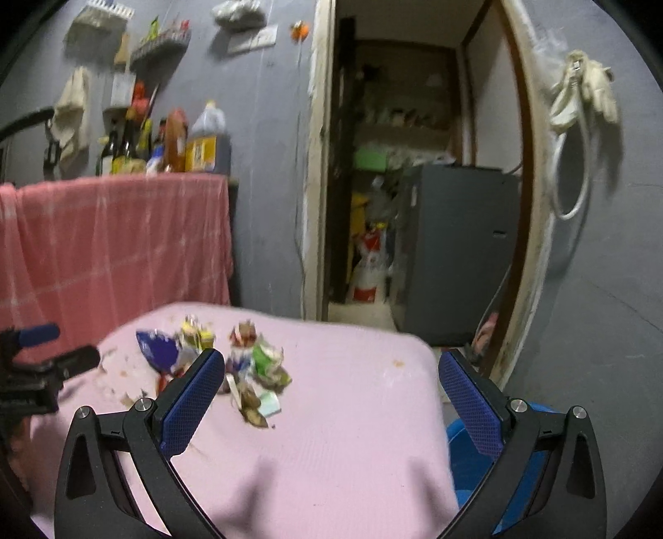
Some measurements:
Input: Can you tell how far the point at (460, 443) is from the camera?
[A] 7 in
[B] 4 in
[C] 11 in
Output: C
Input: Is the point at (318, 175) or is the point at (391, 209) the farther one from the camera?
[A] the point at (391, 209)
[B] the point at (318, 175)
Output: A
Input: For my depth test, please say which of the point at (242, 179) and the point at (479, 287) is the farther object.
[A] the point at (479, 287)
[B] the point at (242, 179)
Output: A
